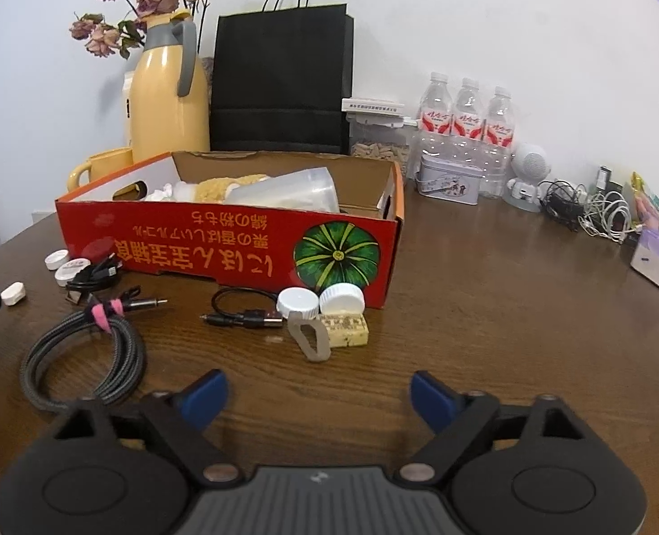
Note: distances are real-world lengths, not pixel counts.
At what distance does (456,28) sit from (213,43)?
50.2cm

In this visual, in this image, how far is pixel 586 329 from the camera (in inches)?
9.20

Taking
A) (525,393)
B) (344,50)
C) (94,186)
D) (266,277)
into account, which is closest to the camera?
(525,393)

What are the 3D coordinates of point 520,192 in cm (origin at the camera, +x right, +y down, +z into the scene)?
(37.5, -15.4, 57.0)

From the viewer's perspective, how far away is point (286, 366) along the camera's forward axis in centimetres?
18.8

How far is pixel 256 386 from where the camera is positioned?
173 mm

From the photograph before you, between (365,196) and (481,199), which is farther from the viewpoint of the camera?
(481,199)

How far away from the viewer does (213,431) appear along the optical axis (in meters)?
0.143

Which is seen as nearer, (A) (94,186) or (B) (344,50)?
(A) (94,186)

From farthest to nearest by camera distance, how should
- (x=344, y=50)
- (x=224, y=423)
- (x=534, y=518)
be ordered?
(x=344, y=50) > (x=224, y=423) > (x=534, y=518)

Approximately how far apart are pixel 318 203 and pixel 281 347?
0.331 feet

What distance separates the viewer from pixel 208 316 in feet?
0.693

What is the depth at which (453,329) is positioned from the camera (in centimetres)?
22.8

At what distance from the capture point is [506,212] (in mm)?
517

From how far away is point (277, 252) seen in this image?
231 millimetres

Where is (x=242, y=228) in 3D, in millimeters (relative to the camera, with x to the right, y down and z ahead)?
(-60, -28, 225)

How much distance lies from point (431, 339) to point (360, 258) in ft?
0.241

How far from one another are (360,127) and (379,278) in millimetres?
377

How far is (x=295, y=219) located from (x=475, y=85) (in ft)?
1.736

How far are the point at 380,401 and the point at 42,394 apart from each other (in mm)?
210

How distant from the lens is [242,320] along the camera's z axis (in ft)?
0.686

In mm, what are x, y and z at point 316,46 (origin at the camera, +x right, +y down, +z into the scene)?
(-20, -375, 475)
